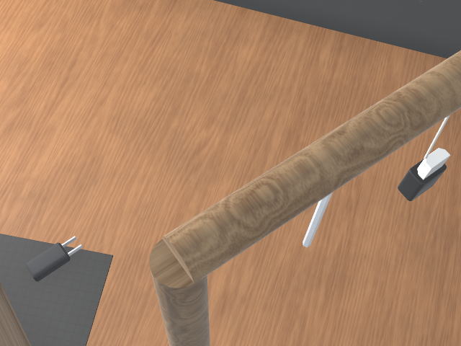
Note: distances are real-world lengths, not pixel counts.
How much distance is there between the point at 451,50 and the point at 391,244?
289mm

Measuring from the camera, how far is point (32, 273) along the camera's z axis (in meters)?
0.709

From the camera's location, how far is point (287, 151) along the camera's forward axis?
810mm

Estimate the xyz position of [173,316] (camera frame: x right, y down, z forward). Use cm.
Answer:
(-2.7, 6.7, 30.8)

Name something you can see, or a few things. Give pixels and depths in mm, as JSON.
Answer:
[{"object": "plug", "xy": [423, 174], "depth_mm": 407}]

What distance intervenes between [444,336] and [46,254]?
0.434 m

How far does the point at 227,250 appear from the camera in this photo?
0.896ft

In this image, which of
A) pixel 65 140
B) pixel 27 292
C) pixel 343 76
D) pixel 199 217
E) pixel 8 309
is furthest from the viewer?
pixel 343 76

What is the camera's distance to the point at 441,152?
402mm

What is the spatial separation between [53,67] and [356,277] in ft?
1.533

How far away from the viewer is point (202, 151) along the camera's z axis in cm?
80.9

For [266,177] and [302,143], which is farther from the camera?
[302,143]

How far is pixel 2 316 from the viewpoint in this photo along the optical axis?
593 mm

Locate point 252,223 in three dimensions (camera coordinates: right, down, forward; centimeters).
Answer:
(0.9, 2.1, 27.5)

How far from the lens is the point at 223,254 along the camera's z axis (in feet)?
0.894

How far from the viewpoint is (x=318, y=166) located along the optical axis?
11.28 inches

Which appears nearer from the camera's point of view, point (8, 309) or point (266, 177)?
point (266, 177)
